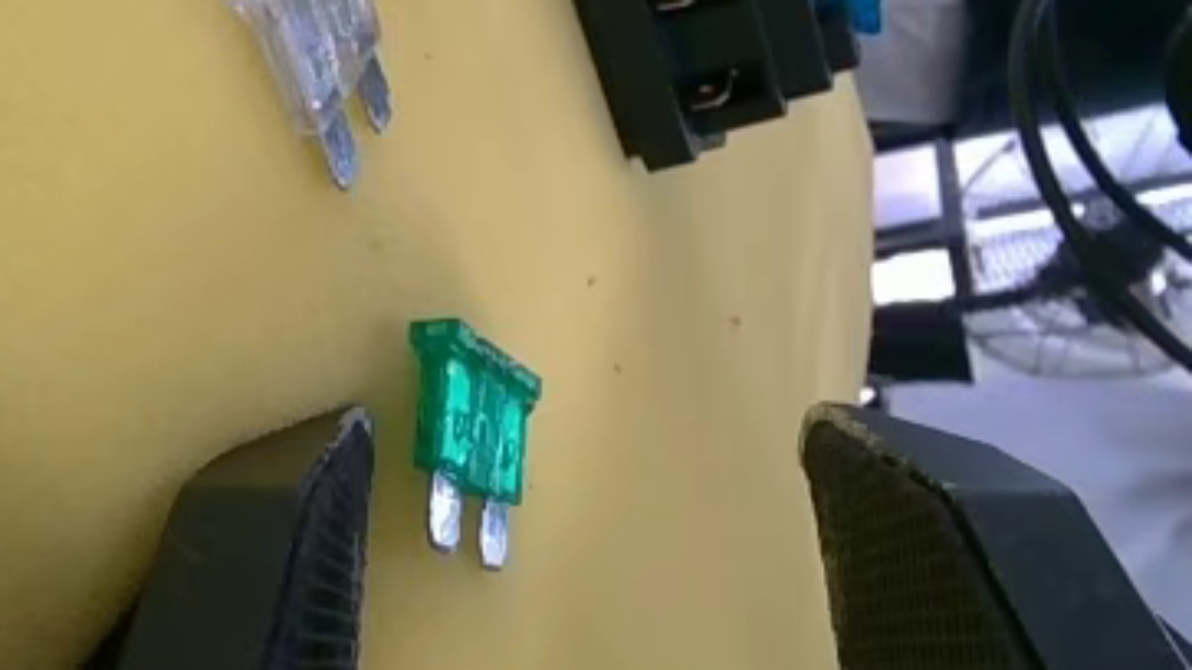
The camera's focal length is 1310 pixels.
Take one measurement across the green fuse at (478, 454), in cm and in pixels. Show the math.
True span ≈ 2.4 cm
Endpoints: (472, 327), (485, 567)
Apparent span = sqrt((485 - 472)^2 + (567 - 327)^2) = 240 px
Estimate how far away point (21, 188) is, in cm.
8.0
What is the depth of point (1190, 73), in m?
0.37
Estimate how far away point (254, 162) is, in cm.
10.4
